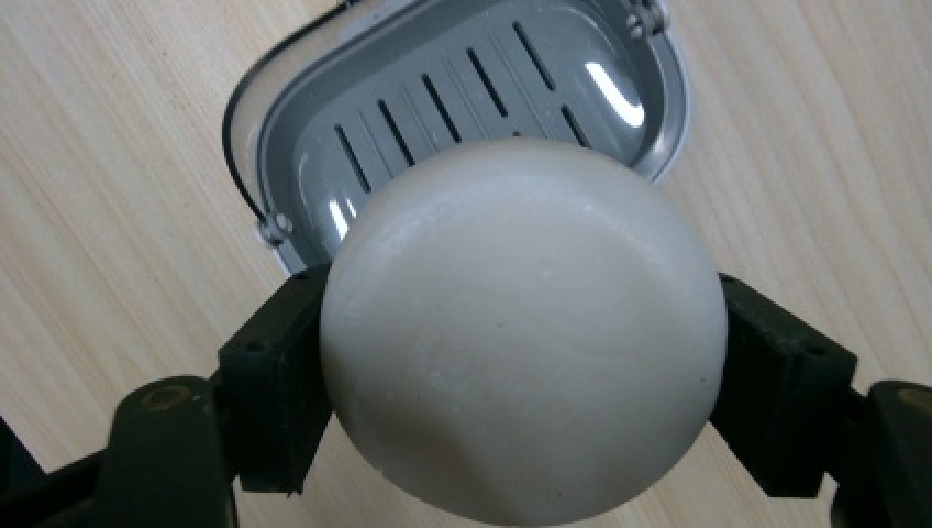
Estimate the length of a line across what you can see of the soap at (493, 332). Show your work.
Real size ≈ 6.2 cm
Edge pixels: (322, 332), (726, 332)
Apparent size = 726 - 322 = 404 px
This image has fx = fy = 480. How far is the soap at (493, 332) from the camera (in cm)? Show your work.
Depth = focal length × real size / apparent size = 480 × 6.2 / 404 = 7.4 cm
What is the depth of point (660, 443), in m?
0.073
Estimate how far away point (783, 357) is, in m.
0.067
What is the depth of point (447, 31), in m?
0.164
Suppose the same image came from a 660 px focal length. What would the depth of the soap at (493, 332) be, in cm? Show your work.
Depth = focal length × real size / apparent size = 660 × 6.2 / 404 = 10.1 cm
